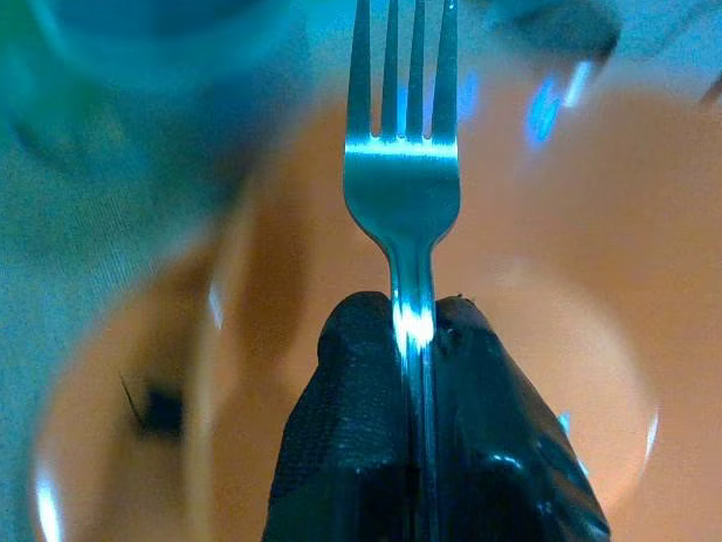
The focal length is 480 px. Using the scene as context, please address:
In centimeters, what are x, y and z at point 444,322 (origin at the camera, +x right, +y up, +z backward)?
(1.5, -0.9, -8.3)

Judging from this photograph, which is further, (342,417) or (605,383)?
(605,383)

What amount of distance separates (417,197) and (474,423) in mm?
58

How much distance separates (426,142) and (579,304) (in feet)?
0.368

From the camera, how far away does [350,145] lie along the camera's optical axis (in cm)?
11.2

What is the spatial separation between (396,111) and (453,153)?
17mm

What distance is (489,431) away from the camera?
0.059m

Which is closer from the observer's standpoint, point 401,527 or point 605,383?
point 401,527

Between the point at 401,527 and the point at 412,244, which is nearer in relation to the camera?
the point at 401,527

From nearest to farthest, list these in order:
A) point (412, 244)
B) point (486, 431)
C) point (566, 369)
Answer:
1. point (486, 431)
2. point (412, 244)
3. point (566, 369)

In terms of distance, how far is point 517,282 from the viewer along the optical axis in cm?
18.4

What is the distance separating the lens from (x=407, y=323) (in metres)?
0.084

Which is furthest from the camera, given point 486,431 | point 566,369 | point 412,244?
point 566,369

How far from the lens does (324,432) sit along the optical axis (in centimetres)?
6.2

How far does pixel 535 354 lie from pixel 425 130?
108 mm

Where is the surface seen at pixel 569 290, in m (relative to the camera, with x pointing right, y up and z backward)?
(0.082, -0.008, -0.186)

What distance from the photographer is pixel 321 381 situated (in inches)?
2.76

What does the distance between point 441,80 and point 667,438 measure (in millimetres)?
157

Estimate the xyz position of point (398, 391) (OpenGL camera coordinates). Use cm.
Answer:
(0.5, -1.7, -6.8)

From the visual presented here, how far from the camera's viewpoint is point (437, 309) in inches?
3.48

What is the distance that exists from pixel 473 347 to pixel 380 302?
2.5 centimetres

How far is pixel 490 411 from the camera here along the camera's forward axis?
61 mm

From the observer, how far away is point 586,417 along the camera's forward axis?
0.177m
